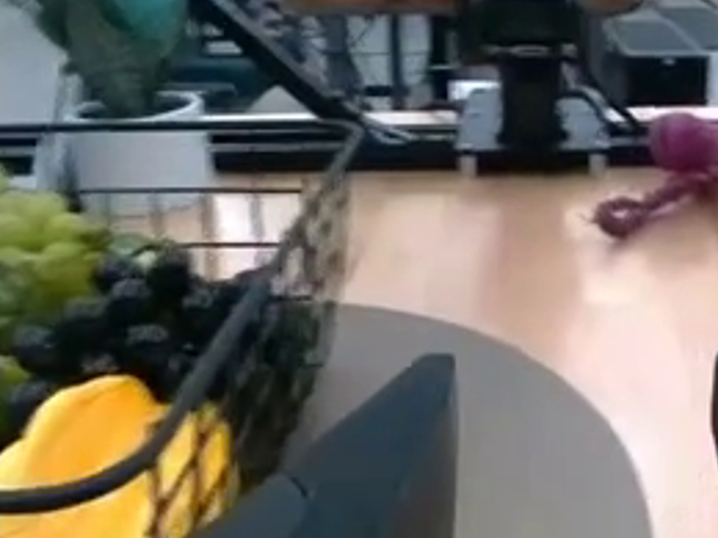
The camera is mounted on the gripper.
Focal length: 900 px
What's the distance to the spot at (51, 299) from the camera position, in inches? 15.5 in.
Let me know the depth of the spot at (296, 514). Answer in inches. 2.7 in.
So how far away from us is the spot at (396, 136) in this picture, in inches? 31.2 in.
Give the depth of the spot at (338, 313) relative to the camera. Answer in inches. 21.1 in.
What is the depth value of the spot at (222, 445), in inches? 11.8 in.
